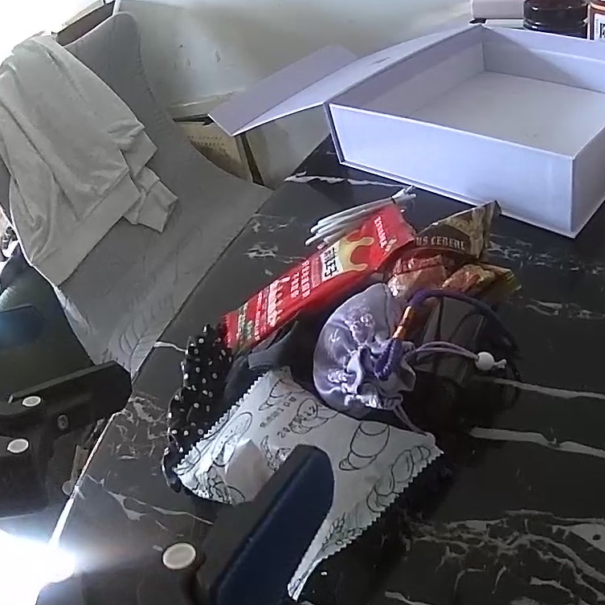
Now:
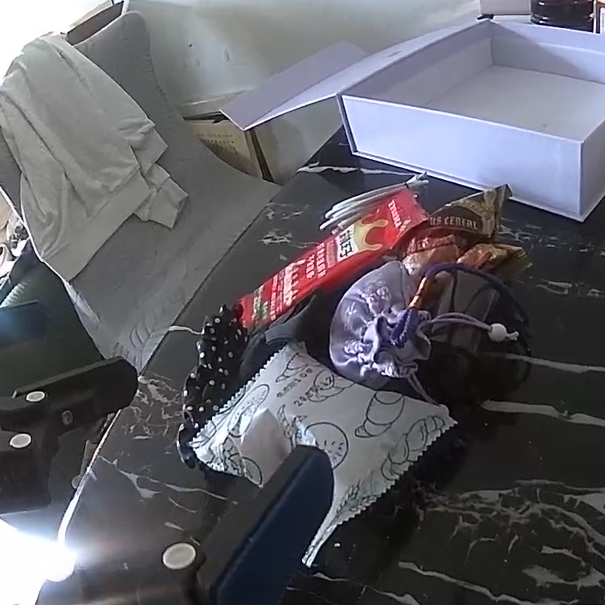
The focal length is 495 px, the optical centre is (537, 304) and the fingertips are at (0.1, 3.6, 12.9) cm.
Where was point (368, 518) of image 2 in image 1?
[354, 550]
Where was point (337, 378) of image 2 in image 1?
[321, 406]
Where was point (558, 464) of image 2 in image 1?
[547, 493]
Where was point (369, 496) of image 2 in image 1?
[355, 529]
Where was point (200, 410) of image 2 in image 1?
[185, 433]
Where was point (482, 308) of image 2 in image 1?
[469, 335]
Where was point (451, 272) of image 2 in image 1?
[437, 299]
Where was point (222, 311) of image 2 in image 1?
[205, 331]
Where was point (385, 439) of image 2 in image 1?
[370, 471]
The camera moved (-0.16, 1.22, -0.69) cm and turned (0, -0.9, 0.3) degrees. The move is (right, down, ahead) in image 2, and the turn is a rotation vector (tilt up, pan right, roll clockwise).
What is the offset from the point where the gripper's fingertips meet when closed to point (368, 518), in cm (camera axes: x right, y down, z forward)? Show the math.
In image 1: (354, 550)
Lens distortion: too large to triangulate
Estimated depth ~ 20.0 cm
Right of the camera ~ -7.7 cm
Down from the camera ~ 9.7 cm
From the fingertips = (right, down, depth) - fingertips = (-7.7, 9.7, 20.0) - (0.1, 3.6, 12.9) = (-7.8, 6.1, 7.1) cm
Between the fingers? no
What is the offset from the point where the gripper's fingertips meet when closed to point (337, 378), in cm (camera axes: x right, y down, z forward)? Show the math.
In image 1: (321, 406)
Lens distortion: too large to triangulate
Estimated depth ~ 20.2 cm
Right of the camera ~ -8.7 cm
Down from the camera ~ 3.2 cm
From the fingertips = (right, down, depth) - fingertips = (-8.7, 3.2, 20.2) - (0.1, 3.6, 12.9) = (-8.8, -0.4, 7.3) cm
Between the fingers? no
